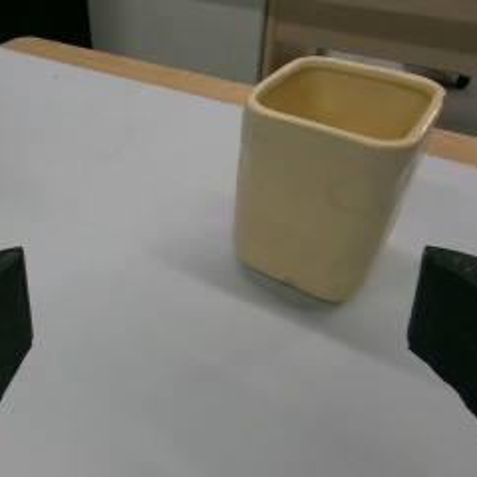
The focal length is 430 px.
- Is the cream square cup at (340, 114) too wide for the robot's fingers, which open to 100 millimeters?
A: No B: Yes
- A
- Assuming the camera doesn't move, which way should the cream square cup at (340, 114) be pushed sideways so it sits in the horizontal centre of the image?
A: right B: left
- B
